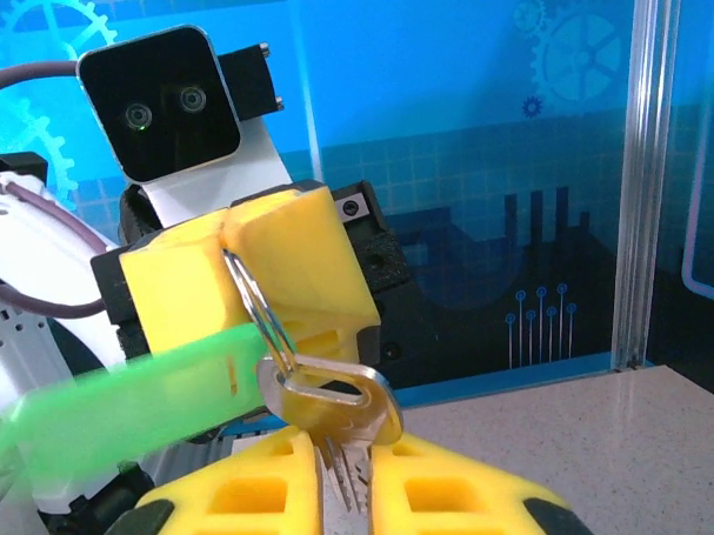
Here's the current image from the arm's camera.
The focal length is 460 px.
(1) Would a gripper moving from the key at <344, 422> to the green tag at <74, 428> need to go rightward in the frame?
Solution: no
(2) Is a leftward move in the image the correct choice for getting from the key at <344, 422> to the green tag at <74, 428>?
Solution: yes
